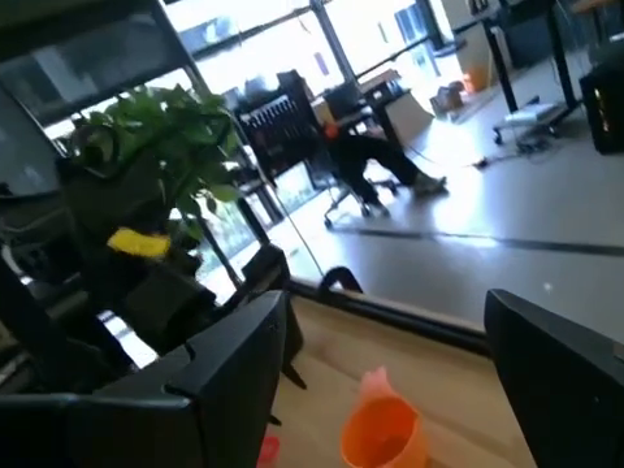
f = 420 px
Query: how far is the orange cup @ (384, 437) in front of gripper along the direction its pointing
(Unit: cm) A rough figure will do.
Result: Around 23 cm.
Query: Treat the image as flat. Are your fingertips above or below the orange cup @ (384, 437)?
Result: Above.
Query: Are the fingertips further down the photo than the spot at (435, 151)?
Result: Yes.
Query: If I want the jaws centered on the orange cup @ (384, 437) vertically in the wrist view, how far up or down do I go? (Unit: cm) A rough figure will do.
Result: 28 cm down.
